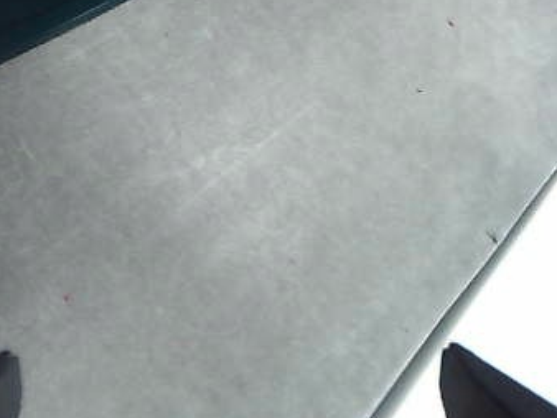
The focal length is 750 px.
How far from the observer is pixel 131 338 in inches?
13.63

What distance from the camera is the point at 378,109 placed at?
0.479 metres

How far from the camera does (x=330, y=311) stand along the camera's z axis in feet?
1.338

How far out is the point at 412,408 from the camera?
16.33 inches

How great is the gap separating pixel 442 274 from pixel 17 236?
25.1 cm

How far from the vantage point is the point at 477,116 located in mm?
524

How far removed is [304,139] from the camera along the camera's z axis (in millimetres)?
439

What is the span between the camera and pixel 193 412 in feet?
1.150

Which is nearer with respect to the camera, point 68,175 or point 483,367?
point 483,367

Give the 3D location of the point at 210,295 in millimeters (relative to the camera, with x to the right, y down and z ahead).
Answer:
(-34, 43, 374)

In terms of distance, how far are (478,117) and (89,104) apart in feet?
0.912

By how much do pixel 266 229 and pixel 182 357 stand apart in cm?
8.6

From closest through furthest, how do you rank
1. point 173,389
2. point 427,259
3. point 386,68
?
point 173,389 < point 427,259 < point 386,68

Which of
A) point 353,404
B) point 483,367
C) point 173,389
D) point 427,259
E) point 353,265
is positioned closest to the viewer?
point 483,367

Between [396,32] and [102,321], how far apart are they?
29.1 centimetres

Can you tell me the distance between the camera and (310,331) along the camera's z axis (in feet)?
1.304

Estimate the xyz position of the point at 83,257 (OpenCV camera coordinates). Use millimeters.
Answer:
(-92, 23, 347)

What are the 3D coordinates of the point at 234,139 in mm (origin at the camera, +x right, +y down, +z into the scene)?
(-24, -39, 414)

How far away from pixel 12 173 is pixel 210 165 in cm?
10.5

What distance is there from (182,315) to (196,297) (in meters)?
0.012

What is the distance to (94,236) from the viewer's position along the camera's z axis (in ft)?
1.160

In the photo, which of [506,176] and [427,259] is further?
[506,176]

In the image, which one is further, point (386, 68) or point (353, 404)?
point (386, 68)
